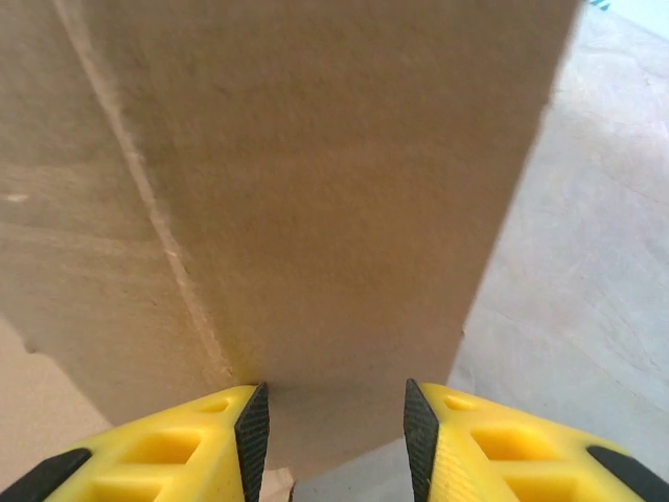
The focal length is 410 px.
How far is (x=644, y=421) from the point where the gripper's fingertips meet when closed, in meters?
0.206

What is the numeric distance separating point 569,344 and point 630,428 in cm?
4.8

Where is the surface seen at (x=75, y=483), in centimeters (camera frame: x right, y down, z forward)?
(-3.5, 3.1, 5.5)

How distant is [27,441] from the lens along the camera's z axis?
0.779 feet

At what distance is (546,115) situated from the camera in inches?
13.24

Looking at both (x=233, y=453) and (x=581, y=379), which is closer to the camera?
(x=233, y=453)

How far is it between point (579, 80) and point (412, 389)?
0.379 meters

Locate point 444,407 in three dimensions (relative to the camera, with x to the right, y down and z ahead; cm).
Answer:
(2.1, 2.9, 7.6)

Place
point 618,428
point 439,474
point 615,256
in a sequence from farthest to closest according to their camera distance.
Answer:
1. point 615,256
2. point 618,428
3. point 439,474

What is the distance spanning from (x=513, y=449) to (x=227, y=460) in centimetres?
4.8

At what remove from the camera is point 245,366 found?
0.084 metres

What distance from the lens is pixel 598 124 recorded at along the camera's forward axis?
0.323 m

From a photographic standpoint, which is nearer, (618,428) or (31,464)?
(618,428)

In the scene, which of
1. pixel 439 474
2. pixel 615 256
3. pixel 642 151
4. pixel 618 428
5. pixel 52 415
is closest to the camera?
pixel 439 474

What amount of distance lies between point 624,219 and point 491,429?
27.3 centimetres

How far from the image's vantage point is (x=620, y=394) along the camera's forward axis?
0.716 ft

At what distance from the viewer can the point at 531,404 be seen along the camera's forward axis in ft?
0.727

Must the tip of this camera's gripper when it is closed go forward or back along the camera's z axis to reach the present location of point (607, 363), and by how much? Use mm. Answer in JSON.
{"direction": "forward", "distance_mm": 135}

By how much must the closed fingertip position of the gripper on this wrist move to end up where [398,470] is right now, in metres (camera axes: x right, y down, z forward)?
(0.034, 0.078, 0.119)

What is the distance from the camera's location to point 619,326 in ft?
0.779

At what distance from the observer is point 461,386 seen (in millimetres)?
231

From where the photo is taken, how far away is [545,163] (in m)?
0.310

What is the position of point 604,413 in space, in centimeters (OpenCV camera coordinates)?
(14.5, 8.5, 21.4)

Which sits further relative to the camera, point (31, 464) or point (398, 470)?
point (31, 464)

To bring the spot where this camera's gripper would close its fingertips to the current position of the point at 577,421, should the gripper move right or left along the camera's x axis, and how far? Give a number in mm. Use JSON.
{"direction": "right", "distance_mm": 129}

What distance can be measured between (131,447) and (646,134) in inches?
15.31
